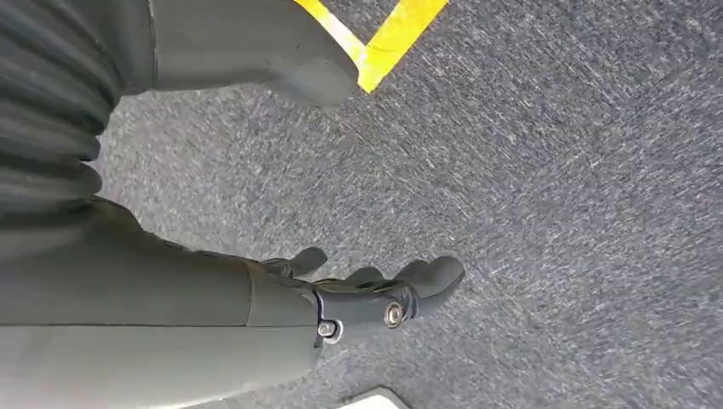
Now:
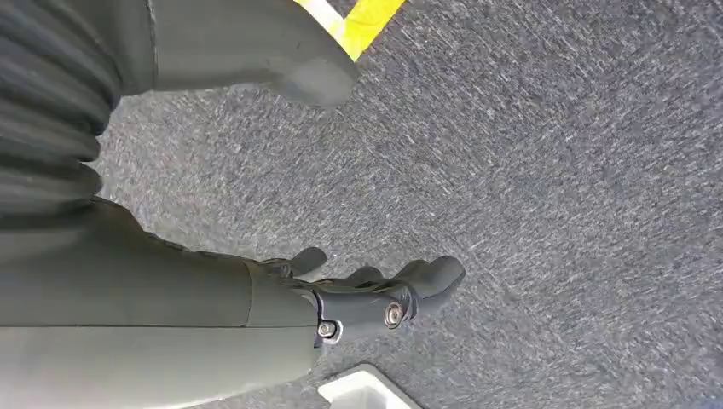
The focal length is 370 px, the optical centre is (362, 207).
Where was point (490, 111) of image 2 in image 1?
[512, 136]
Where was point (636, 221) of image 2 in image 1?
[667, 250]
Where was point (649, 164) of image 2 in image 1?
[680, 192]
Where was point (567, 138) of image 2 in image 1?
[592, 164]
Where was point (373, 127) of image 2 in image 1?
[392, 151]
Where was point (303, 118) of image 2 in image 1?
[323, 142]
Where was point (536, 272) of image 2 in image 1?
[560, 299]
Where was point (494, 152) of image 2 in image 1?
[516, 178]
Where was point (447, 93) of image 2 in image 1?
[468, 118]
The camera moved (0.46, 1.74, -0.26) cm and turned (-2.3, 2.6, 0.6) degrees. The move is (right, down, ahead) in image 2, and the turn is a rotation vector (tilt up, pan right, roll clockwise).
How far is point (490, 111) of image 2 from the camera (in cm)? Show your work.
Same point in image 1: (512, 136)
Lens distortion: small
With the camera's turn undone = (512, 136) rotated by (2.3, -2.6, -0.6) degrees = (493, 120)
Shift in y = 120 − 111 = 9 px, too small to triangulate
Depth by eye ≈ 63.5 cm
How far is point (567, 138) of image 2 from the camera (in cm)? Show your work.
Same point in image 1: (592, 164)
Lens distortion: small
With the camera's turn undone = (592, 164) rotated by (2.3, -2.6, -0.6) degrees = (570, 148)
Shift in y = 148 − 138 = 10 px
Pixels from centre = 148 − 207 = -59 px
Depth = (focal length × move down − pixels from centre × move ahead) ÷ shift = (370 × 1.74 − (-59) × (-0.26)) ÷ 10 = (643.8 − 15.34) ÷ 10 = 628.46 ÷ 10 = 62.8 cm
